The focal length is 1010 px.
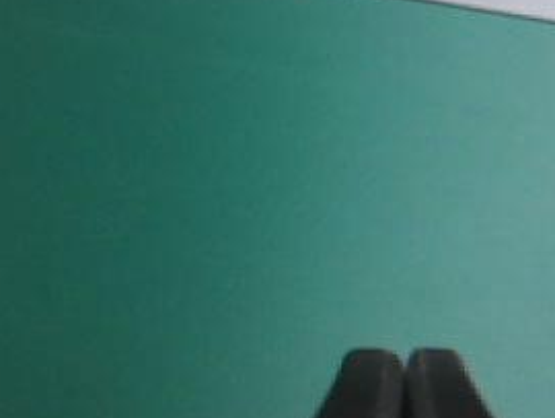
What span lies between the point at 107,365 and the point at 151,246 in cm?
5.0

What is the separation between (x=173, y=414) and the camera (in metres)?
0.38

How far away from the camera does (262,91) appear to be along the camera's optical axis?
0.44 m

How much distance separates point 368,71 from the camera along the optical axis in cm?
43.6

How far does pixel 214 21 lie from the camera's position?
0.46 metres

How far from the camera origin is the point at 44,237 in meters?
0.42

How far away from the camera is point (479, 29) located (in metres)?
0.44

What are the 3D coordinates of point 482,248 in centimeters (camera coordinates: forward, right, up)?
(38.6, 7.8, -1.5)

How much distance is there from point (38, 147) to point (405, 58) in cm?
16.1

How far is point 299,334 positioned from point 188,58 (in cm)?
14.3

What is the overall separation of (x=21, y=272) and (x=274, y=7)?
159 millimetres

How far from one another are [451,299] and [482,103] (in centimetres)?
9.0

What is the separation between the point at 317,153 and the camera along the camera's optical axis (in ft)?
1.38

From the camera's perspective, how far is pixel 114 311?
40.0 cm

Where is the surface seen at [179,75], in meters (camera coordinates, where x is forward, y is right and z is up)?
(0.452, -0.043, 0.059)

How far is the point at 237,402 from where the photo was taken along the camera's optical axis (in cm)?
37.3

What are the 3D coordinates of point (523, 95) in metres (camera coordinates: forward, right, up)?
(0.417, 0.103, 0.047)

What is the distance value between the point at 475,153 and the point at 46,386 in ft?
0.61
